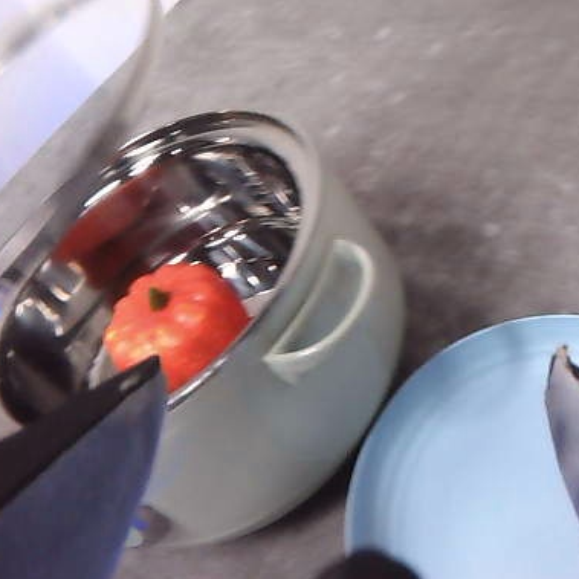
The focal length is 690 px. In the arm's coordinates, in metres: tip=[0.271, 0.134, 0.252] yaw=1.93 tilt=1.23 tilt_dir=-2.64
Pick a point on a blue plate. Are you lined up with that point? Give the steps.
Blue plate: at (459, 494)
Where the gripper would land if it went straight down: below the image
Gap right in the image ≈ -0.031 m
Gap up in the image ≈ 0.094 m
Image right, in the arm's axes = (cos(yaw), sin(yaw)) = (cos(1.93), sin(1.93)) = (-0.352, 0.936)
Image up, in the arm's axes = (-sin(yaw), cos(yaw)) = (-0.936, -0.352)
Move = gap right · image right + gap up · image up = -0.031 · (-0.352, 0.936) + 0.094 · (-0.936, -0.352) = (-0.077, -0.062) m
Target = tip + move = (0.271, 0.134) + (-0.077, -0.062) = (0.194, 0.072) m
Distance to move = √((-0.077)² + (-0.062)²) = 0.099 m
Lined up (within 0.02 m)? 0.099 ≥ 0.02, so no
